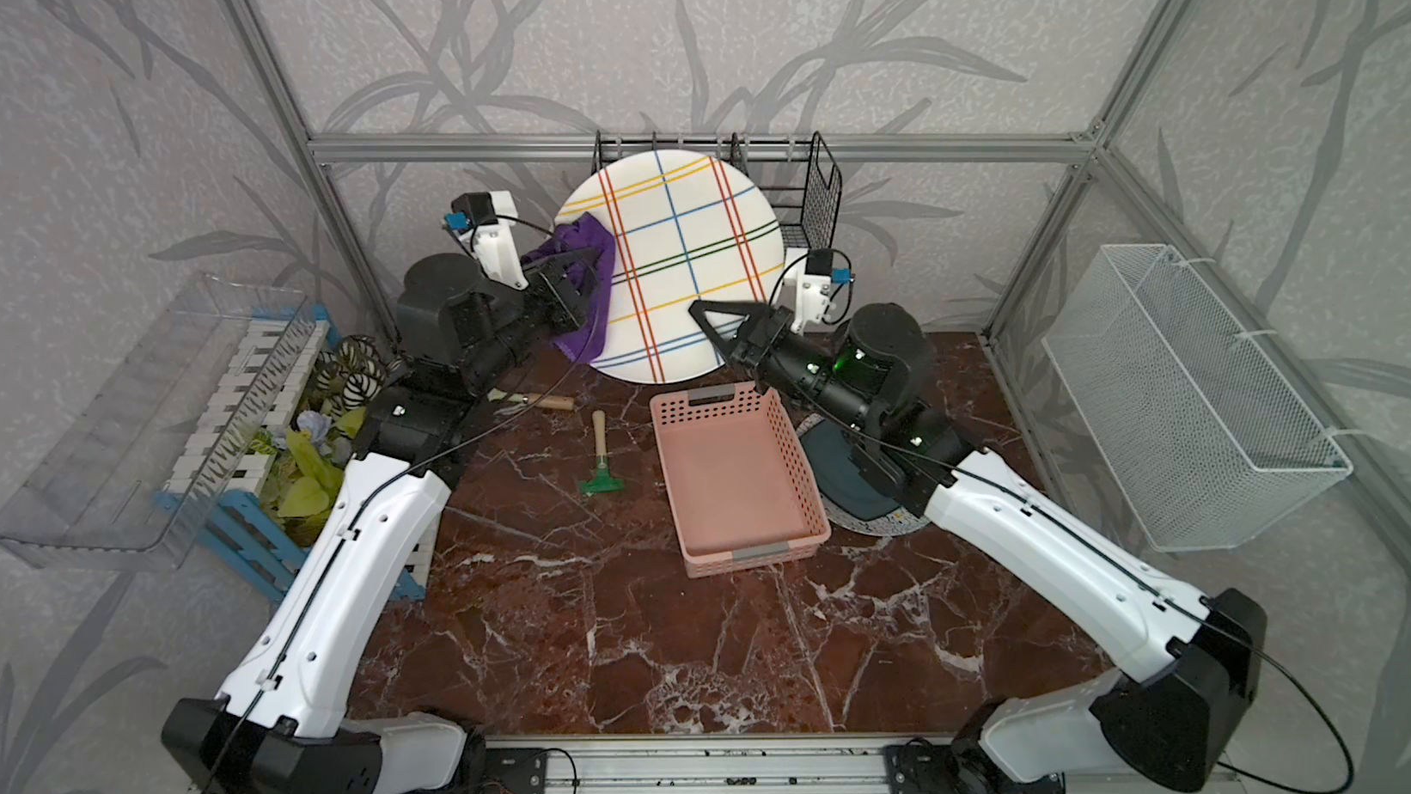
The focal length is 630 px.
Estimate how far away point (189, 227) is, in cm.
75.1
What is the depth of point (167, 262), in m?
0.723
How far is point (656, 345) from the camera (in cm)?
63.8
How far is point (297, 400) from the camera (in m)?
0.788
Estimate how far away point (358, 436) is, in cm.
47.2
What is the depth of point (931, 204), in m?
1.068
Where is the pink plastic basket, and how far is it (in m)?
(738, 476), 1.002 m
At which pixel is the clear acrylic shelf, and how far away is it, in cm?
(155, 436), 70.9 cm
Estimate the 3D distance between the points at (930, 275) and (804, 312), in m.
0.696
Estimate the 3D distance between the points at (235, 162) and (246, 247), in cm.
11.0
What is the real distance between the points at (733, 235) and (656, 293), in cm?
9.9
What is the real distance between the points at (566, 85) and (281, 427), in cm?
59.4
